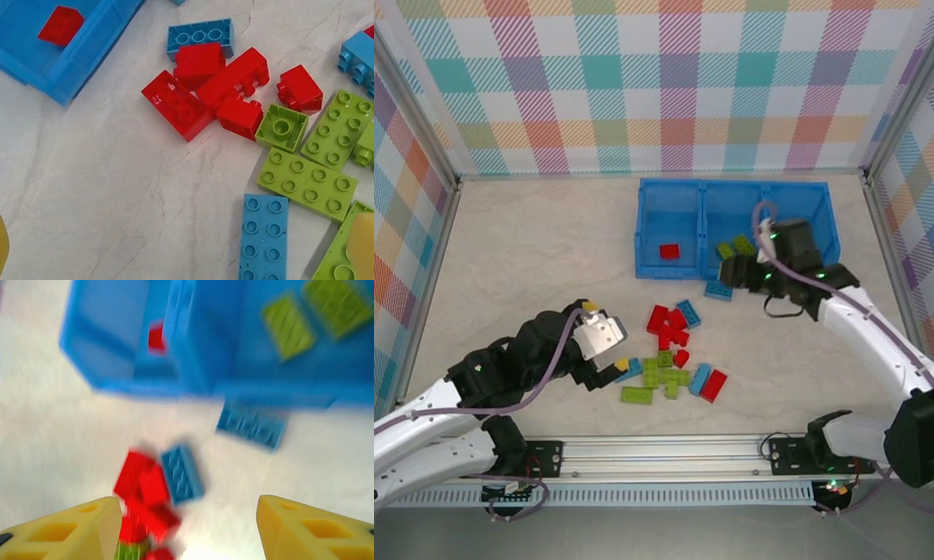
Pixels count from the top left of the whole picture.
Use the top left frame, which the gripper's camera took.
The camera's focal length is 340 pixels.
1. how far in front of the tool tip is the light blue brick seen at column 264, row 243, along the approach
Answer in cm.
10.3 cm.
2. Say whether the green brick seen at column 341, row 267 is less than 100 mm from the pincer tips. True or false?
False.
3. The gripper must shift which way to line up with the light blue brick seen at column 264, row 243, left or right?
Right.
